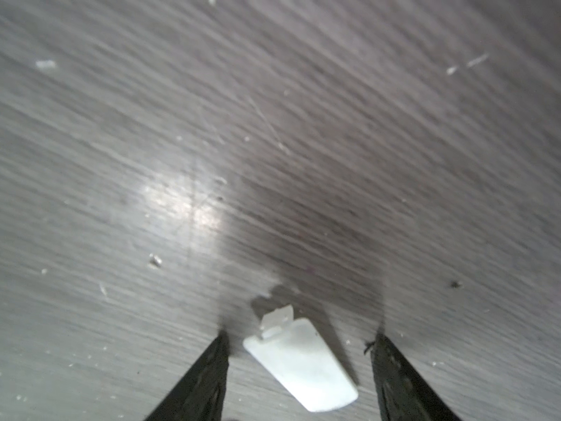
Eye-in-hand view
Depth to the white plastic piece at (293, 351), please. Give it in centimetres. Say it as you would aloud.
Nine centimetres.
